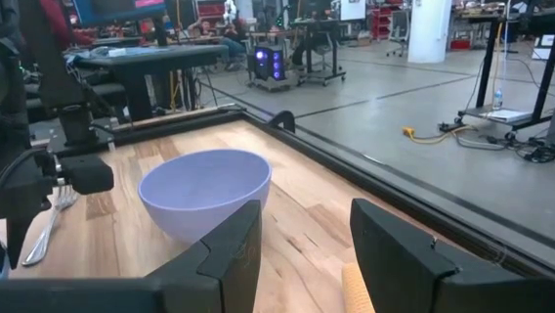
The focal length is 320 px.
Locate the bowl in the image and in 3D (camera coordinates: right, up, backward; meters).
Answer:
(203, 191), at (-0.099, -0.047, -0.424)

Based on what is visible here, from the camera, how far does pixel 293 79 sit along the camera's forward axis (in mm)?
4935

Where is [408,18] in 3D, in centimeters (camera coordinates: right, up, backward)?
(234.5, 247.0, -564.1)

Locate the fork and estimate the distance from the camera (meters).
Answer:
(39, 245), 0.379 meters

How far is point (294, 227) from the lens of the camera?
387mm

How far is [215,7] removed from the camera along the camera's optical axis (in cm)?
477.1

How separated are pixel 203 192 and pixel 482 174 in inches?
93.78

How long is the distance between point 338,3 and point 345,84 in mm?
1270

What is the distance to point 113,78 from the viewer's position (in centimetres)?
105.8

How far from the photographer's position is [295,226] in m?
0.388

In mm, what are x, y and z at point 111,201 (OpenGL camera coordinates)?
(-247, -68, -468)

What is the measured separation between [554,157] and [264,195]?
291.8 cm

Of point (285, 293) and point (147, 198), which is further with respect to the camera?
point (147, 198)

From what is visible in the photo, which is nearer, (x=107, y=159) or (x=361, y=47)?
(x=107, y=159)

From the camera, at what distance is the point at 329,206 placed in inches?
16.65

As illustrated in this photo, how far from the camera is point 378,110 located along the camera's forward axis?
371.0 cm

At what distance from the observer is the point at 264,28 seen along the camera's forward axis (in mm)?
5030

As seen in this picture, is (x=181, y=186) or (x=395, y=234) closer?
(x=395, y=234)

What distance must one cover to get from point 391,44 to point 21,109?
659.3 cm
